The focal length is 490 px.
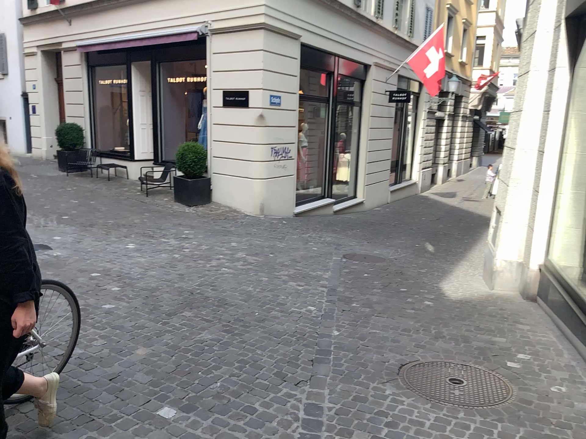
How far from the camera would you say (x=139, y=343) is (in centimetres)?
357

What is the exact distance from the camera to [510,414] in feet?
9.45

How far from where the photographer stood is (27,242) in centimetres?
185

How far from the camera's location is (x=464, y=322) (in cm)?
456

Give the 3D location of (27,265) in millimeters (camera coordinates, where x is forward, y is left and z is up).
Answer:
(1854, 992, -173)

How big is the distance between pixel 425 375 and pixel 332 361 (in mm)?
663

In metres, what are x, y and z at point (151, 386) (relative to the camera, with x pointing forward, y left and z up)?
(2.94, 0.83, -1.01)

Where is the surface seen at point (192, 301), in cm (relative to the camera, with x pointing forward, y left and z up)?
(462, 91, -78)

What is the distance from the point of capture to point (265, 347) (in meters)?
3.72

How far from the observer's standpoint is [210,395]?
2.90 meters

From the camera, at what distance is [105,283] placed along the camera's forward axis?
4879 mm

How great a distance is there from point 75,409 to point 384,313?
9.78 ft

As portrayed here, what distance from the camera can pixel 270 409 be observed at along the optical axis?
9.20ft

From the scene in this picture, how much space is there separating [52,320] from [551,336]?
4174 millimetres

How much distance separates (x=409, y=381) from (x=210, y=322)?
1.72m

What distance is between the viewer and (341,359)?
3.62 meters
